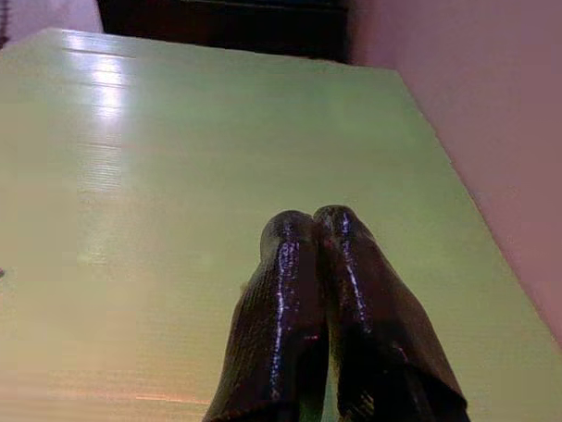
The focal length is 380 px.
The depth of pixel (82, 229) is 20 cm.
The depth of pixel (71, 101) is 32 cm.
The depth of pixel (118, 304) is 17 cm.
